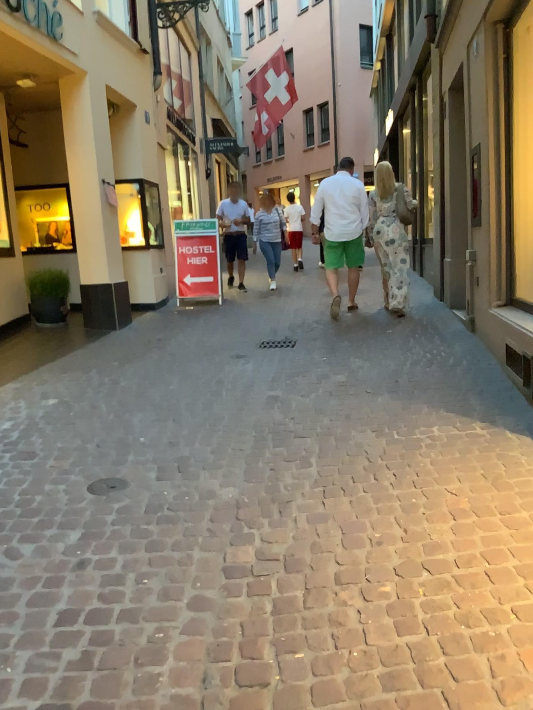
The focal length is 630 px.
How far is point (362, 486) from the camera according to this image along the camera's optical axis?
2.88m

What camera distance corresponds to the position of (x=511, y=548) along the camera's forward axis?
225 cm

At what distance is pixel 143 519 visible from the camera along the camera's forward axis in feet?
8.97

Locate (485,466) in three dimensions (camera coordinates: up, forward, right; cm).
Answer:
(-52, 293, 102)

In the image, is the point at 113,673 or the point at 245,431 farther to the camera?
the point at 245,431

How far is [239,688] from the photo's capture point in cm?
174

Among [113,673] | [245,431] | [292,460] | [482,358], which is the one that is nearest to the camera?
[113,673]

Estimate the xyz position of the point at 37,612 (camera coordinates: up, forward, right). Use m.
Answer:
(-0.87, 2.10, -0.77)

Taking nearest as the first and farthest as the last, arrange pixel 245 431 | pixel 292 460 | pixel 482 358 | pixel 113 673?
1. pixel 113 673
2. pixel 292 460
3. pixel 245 431
4. pixel 482 358

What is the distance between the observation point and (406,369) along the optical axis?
15.5 feet

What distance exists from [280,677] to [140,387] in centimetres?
323

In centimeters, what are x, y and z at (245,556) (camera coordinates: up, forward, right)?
(-77, 240, -8)

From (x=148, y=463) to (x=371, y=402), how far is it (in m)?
1.53

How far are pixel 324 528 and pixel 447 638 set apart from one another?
0.79m

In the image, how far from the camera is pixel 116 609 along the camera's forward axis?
2106 mm

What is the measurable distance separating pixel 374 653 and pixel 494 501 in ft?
3.39

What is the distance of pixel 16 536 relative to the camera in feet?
8.55

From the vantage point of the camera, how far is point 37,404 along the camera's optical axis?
4437mm

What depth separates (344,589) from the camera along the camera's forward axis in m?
2.13

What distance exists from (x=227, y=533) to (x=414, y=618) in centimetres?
90

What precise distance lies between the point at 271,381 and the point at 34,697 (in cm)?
319

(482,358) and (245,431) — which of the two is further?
(482,358)
